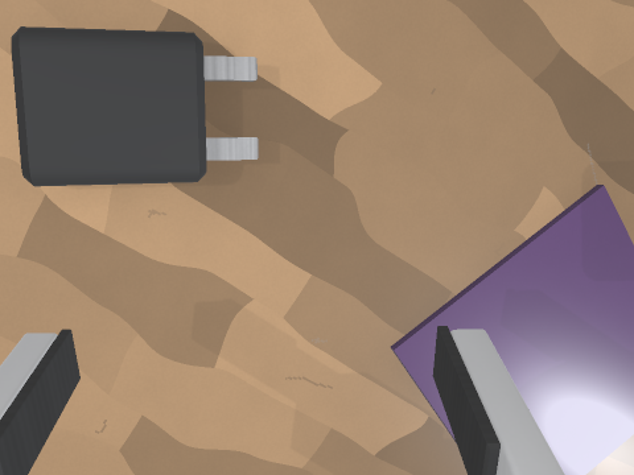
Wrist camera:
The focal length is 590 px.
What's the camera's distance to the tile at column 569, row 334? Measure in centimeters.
About 22.1 cm.
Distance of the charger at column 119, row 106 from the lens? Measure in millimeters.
About 149 mm.
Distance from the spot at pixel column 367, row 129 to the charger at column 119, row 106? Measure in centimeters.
About 7.7 cm.
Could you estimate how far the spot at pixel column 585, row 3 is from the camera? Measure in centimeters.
About 20.3 cm.
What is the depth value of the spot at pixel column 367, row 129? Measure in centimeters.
About 18.8 cm.
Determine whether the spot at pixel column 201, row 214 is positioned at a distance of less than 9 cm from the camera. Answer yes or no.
No.
